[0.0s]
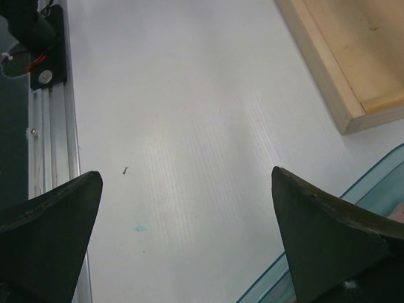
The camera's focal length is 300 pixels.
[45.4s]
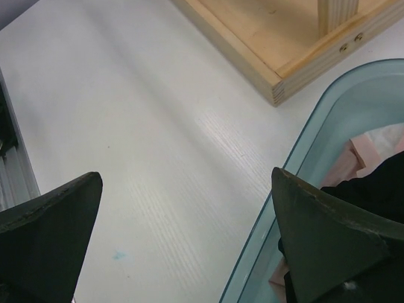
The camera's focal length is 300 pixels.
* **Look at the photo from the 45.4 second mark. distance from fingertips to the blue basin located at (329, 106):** 19.6 cm
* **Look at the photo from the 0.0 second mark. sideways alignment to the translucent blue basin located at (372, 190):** right by 18.0 cm
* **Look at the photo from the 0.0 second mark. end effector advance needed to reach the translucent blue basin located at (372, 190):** 6.4 cm
